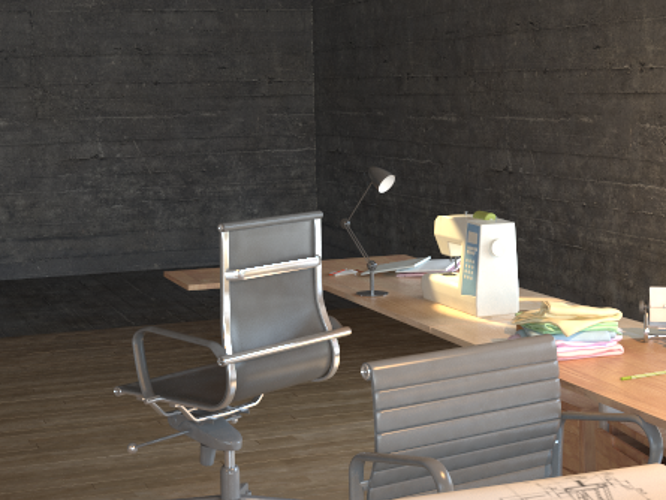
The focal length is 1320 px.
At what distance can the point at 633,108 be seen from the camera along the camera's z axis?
6.74 metres

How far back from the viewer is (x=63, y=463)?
5.18 m

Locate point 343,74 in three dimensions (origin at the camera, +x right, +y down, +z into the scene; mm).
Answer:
(86, -1424, 10671)

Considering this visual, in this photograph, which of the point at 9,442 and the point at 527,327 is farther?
the point at 9,442

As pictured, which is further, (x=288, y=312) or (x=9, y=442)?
(x=9, y=442)

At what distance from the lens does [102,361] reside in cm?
704

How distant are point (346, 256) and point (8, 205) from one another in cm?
275

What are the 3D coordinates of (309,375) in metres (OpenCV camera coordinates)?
(-0.07, 0.38, 4.19)

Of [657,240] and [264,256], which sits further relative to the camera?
[657,240]

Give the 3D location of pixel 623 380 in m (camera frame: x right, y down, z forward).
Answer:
(0.65, 0.29, 3.01)

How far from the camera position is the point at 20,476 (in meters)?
5.02

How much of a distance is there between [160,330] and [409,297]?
79 cm

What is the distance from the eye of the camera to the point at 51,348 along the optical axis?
7.43 m

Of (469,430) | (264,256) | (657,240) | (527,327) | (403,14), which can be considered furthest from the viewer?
(403,14)

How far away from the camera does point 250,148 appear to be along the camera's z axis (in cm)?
1125

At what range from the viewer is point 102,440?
18.0ft

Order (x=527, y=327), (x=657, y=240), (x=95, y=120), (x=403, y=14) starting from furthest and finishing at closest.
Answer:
(x=95, y=120)
(x=403, y=14)
(x=657, y=240)
(x=527, y=327)

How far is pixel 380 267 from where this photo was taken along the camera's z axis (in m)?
4.82

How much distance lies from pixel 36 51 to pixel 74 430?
18.3ft

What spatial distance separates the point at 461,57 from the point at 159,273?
138 inches

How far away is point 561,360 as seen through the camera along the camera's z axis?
10.6 feet

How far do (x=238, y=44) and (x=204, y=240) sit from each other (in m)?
1.68

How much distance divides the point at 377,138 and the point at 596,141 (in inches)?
124
